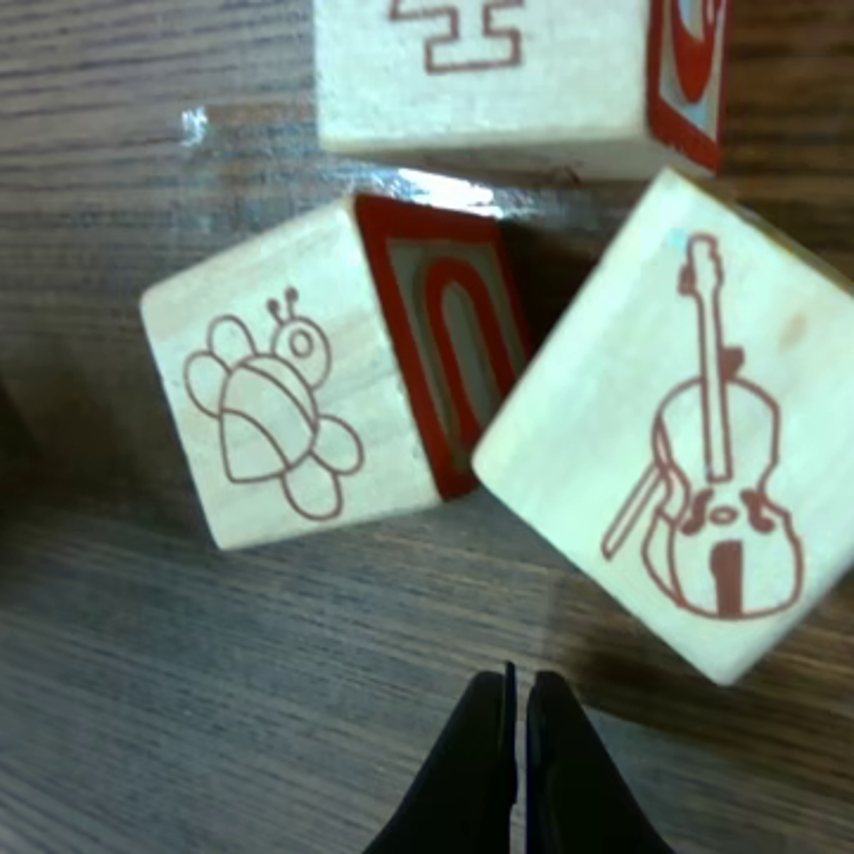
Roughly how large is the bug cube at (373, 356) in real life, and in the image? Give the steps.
Real span ≈ 3.9 cm
Edges: (175, 417), (518, 313)
Span in pixels = √((518 − 175)² + (417 − 313)²) = 358 px
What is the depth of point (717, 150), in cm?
8.0
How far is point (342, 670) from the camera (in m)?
0.12
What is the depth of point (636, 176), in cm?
7.9
